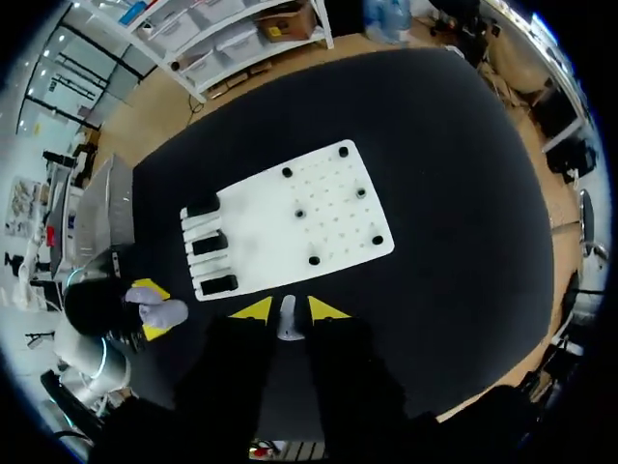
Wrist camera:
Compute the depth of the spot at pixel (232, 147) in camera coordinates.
The camera is 0.308 metres from the spot at pixel (232, 147).
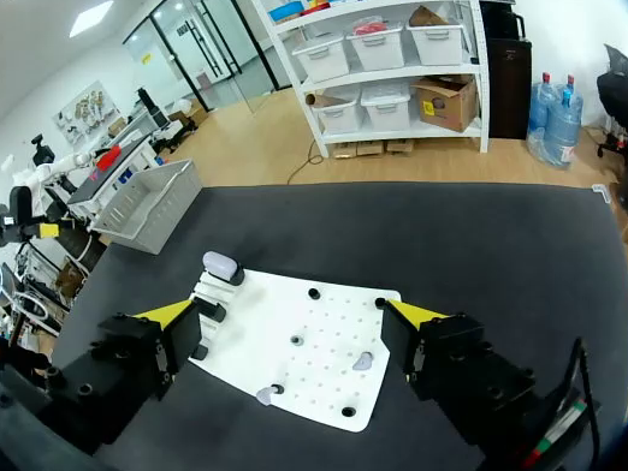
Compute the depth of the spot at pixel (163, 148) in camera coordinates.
The camera is 3.333 metres from the spot at pixel (163, 148).
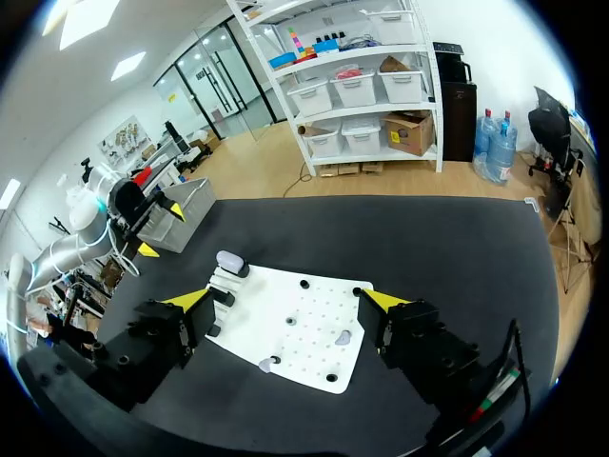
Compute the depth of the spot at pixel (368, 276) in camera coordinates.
The camera is 0.270 metres from the spot at pixel (368, 276).
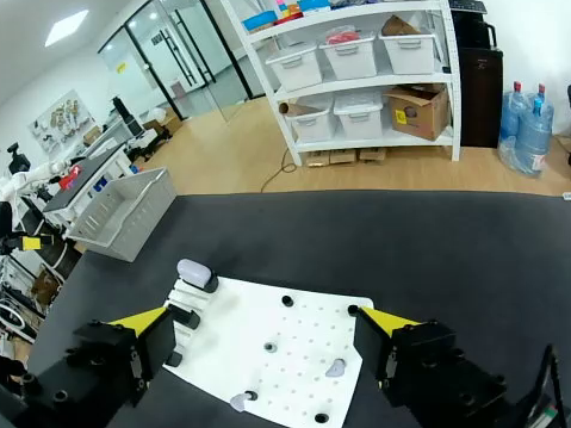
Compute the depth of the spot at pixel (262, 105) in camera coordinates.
The camera is 3.113 metres from the spot at pixel (262, 105).
